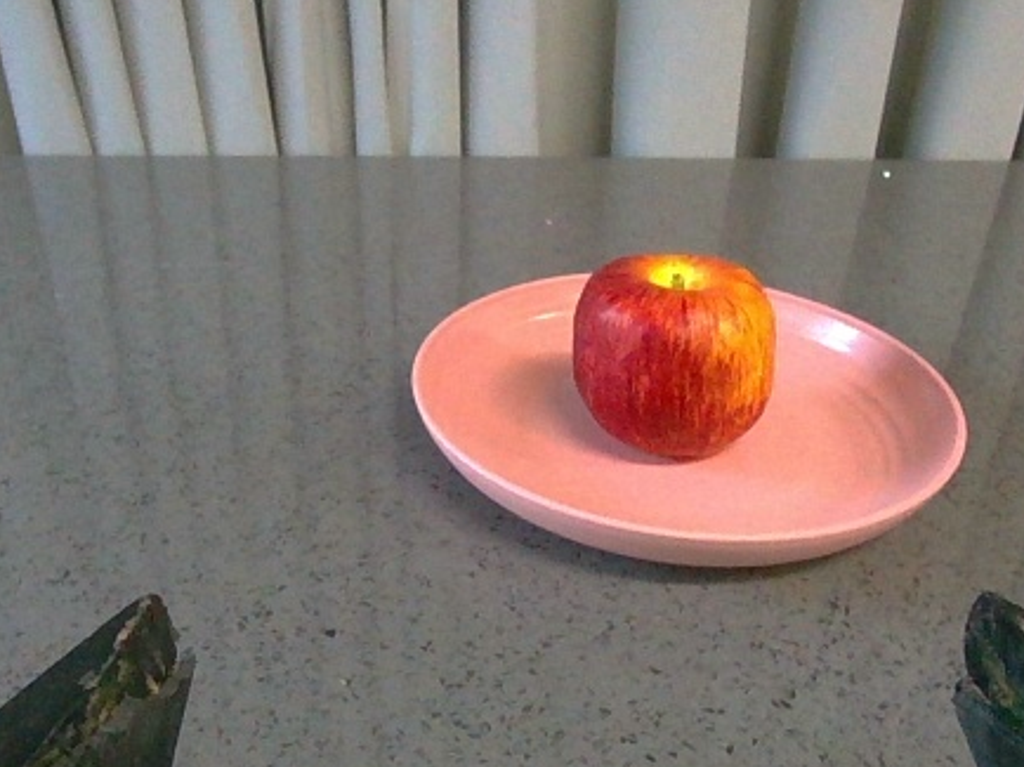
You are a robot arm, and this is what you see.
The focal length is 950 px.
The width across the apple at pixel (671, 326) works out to 6.6 cm.
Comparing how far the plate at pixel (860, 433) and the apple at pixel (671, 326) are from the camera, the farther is the plate.
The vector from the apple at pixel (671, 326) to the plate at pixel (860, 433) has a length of 9.7 cm.
